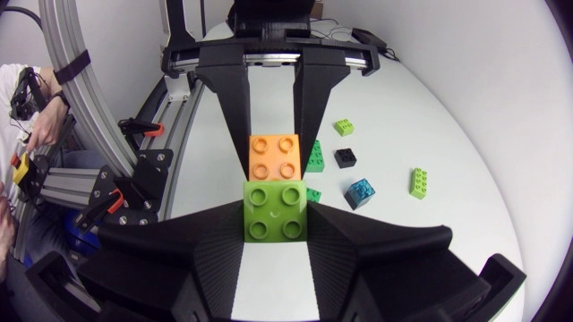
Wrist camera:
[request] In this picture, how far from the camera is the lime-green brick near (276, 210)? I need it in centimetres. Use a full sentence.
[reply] The z-distance from the camera to the lime-green brick near (276, 210) is 9.3 cm.
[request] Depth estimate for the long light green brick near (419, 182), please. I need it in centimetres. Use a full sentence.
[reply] The camera is separated from the long light green brick near (419, 182) by 32.9 cm.
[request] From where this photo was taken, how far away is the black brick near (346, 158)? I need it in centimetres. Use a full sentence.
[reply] The black brick near (346, 158) appears at a camera distance of 36.2 cm.
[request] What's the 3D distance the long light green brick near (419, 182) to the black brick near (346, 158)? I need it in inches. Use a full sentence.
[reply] distance from the long light green brick near (419, 182) to the black brick near (346, 158) is roughly 6.5 in
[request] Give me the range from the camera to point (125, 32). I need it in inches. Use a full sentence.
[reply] The estimated depth of point (125, 32) from the camera is 41.0 in.
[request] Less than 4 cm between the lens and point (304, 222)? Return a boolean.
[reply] false
